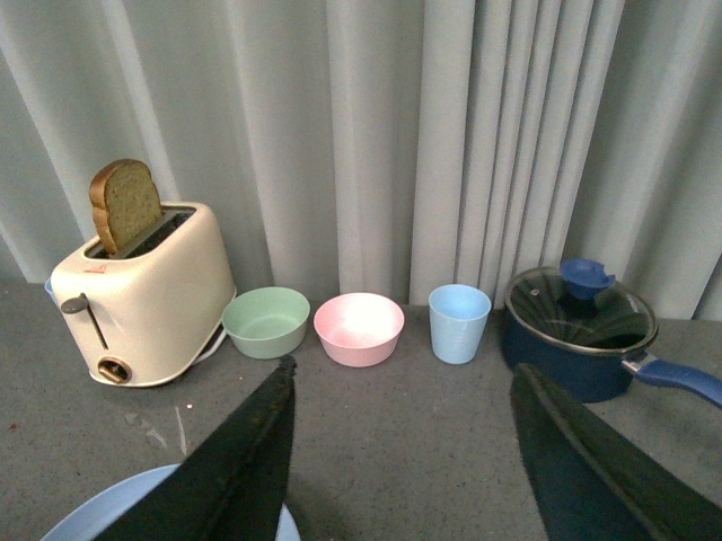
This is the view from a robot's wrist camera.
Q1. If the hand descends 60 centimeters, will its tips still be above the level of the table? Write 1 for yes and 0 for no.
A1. 0

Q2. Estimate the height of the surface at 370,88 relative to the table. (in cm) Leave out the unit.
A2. 30.7

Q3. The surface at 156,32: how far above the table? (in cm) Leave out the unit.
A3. 36.8

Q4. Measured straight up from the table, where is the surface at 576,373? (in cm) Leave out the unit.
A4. 4.6

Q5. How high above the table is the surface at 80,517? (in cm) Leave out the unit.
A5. 3.7

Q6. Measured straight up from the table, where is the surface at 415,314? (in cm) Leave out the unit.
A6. 0.0

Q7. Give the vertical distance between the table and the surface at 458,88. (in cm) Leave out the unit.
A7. 30.9

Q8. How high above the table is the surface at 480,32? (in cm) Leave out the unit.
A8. 36.3

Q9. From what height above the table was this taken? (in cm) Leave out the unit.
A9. 39.7

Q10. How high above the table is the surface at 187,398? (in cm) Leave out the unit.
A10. 0.0

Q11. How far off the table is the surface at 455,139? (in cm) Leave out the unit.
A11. 25.4

